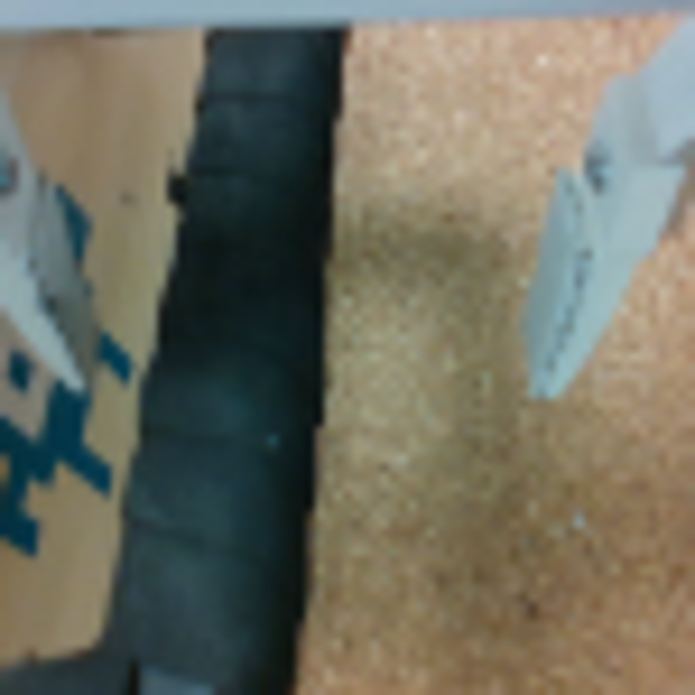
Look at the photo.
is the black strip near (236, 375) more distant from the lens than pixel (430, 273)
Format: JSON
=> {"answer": false}
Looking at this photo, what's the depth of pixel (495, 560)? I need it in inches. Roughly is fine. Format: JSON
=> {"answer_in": 11}
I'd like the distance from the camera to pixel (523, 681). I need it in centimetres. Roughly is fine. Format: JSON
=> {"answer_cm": 27}
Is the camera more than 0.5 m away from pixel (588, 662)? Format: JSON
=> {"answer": false}
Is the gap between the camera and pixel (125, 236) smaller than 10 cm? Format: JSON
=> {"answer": false}
